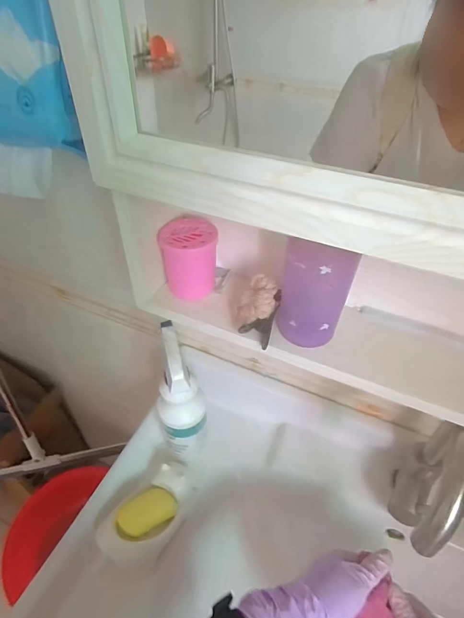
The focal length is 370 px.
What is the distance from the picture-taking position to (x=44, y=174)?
0.39 m

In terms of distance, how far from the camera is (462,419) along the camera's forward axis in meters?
0.35

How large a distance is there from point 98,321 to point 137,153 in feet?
1.80

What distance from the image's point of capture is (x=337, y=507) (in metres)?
0.56

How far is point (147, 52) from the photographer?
161.3 centimetres

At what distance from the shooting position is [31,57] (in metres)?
0.30

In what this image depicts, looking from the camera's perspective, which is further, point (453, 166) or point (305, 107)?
point (305, 107)

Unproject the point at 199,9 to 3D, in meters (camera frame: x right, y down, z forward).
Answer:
(-0.143, -1.301, 1.603)

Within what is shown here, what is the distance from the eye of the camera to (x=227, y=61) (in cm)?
178.7

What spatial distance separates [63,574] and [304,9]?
82.28 inches

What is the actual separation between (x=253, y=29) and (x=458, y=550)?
2.12 metres

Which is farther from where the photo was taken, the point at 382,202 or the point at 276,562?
the point at 276,562

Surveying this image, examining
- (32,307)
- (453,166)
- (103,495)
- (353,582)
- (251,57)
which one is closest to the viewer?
(353,582)

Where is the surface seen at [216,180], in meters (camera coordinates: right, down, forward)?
(-0.011, -0.094, 0.270)

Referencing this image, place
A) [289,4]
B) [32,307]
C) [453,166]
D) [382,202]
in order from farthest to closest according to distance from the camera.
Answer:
[289,4], [32,307], [453,166], [382,202]

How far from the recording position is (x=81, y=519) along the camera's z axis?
480 mm

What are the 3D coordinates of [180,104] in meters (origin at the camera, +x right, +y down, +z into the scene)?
(-0.254, -1.020, 1.840)

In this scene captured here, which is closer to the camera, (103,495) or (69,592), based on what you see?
(69,592)

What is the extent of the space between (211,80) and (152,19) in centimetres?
35.5

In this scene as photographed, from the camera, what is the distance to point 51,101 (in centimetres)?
31.9

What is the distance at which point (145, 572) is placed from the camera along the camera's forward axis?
0.46 m

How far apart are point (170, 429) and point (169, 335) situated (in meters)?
0.15

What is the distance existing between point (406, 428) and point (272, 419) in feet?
0.68
